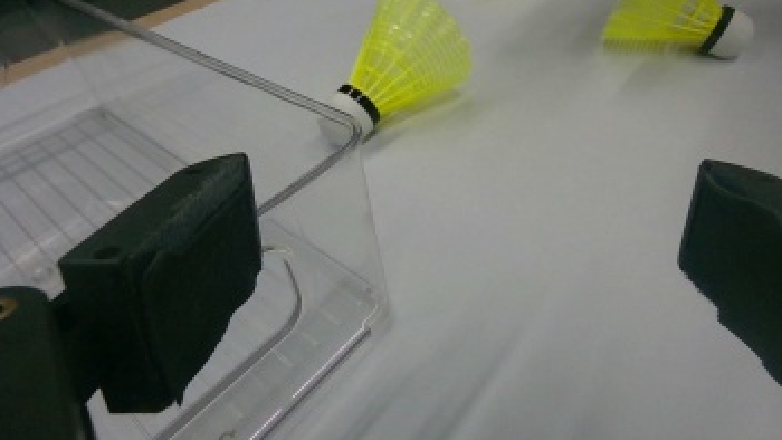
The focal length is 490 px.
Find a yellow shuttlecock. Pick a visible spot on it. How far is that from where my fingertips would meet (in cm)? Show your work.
Where the fingertips would meet: at (478, 207), depth ≈ 11.2 cm
Yellow shuttlecock: at (414, 59), depth ≈ 25.3 cm
Ahead = object depth − fingertip depth = 25.3 − 11.2 = 14.1 cm
Right of the fingertips ≈ -2.1 cm
Down from the fingertips ≈ -7.5 cm
Distance = √(ahead² + right² + down²) = √(14.1² + (-2.1)² + (-7.5)²) = 16.1 cm
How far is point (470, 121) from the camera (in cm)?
26.7
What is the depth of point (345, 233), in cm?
13.3
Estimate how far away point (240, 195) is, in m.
0.083
